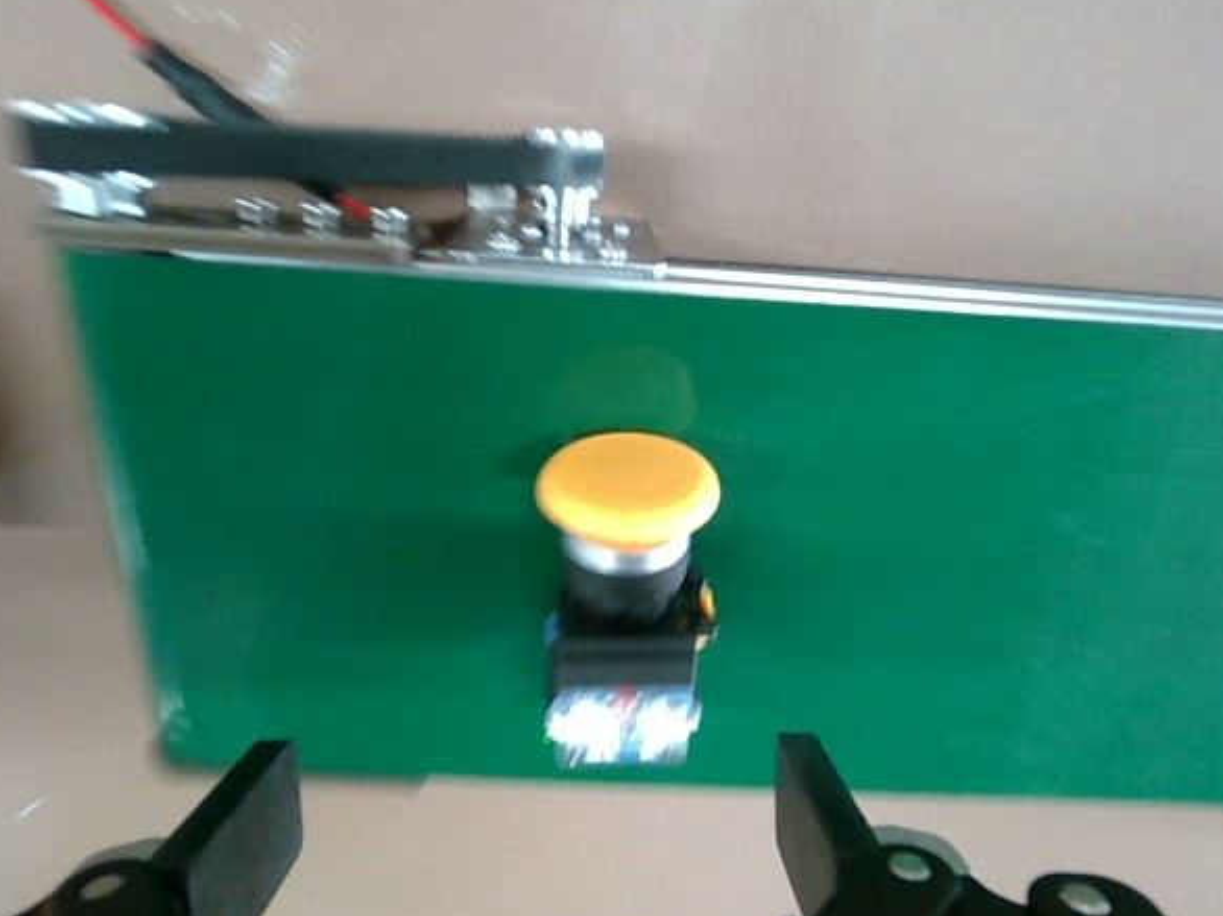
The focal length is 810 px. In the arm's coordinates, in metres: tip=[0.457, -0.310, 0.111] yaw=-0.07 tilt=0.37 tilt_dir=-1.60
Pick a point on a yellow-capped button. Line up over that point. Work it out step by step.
Yellow-capped button: pixel (627, 576)
Going straight down, the gripper lands at: (546, 656)
Error right in the image ≈ 0.020 m
Error up in the image ≈ 0.021 m
Image right, in the arm's axes = (cos(yaw), sin(yaw)) = (cos(-0.07), sin(-0.07)) = (0.998, -0.070)
Image up, in the arm's axes = (-sin(yaw), cos(yaw)) = (0.070, 0.998)
Move = error right × image right + error up × image up = 0.020 × (0.998, -0.070) + 0.021 × (0.070, 0.998) = (0.021, 0.020) m
Target = tip + move = (0.457, -0.310) + (0.021, 0.020) = (0.478, -0.290) m
Length of the move = √(0.021² + 0.020²) = 0.029 m
Lined up to begin with (within 0.02 m)? 0.029 ≥ 0.02, so no
